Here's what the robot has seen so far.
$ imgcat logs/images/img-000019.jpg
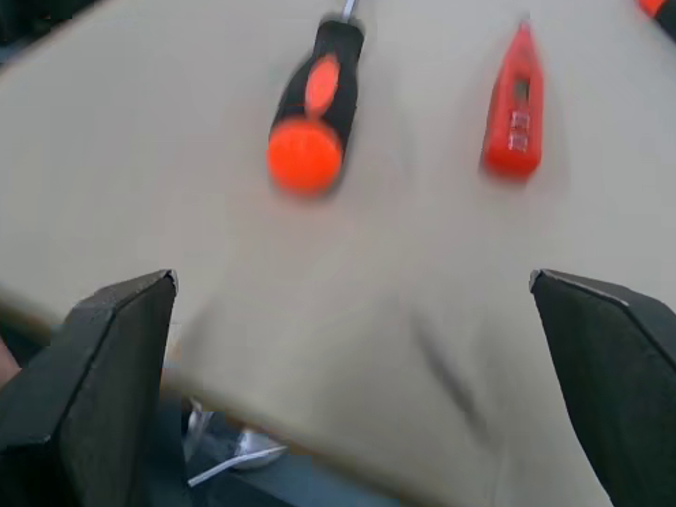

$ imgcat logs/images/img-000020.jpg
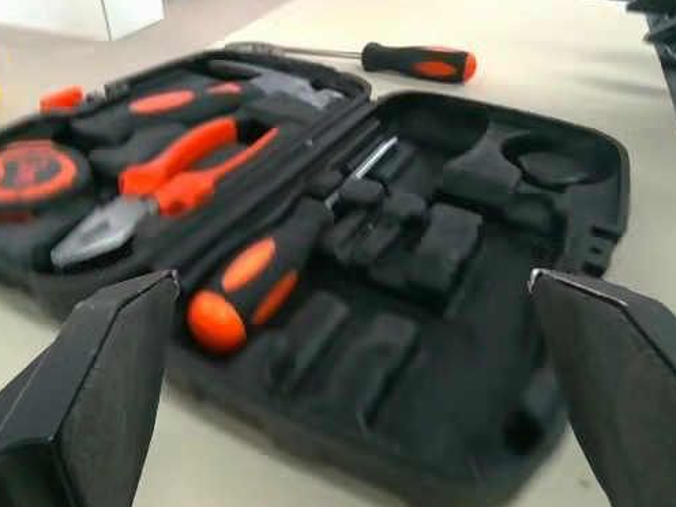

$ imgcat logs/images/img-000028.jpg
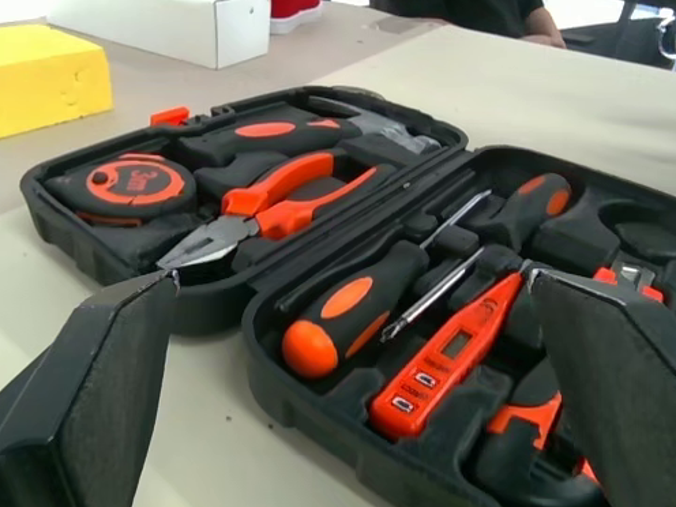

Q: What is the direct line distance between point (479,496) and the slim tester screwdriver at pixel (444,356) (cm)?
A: 5.7 centimeters.
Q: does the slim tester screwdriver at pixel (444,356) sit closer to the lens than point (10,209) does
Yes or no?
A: Yes.
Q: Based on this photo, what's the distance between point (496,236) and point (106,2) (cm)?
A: 50.1 centimeters.
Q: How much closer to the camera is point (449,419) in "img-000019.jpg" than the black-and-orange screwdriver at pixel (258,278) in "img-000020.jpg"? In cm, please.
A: 7.1 centimeters.
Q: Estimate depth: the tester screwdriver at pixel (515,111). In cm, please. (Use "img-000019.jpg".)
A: 19.5 centimeters.
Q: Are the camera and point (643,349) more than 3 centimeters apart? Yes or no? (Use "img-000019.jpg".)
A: Yes.
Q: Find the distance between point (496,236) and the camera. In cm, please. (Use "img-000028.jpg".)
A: 26.0 centimeters.
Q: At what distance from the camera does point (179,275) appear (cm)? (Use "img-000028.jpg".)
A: 21.2 centimeters.
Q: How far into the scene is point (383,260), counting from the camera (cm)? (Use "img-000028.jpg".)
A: 23.3 centimeters.
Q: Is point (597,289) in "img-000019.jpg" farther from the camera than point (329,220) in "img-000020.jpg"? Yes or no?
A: No.
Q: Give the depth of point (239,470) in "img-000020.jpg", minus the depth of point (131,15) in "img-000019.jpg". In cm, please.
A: -5.4 centimeters.
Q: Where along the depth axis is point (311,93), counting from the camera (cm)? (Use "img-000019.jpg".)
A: 17.8 centimeters.
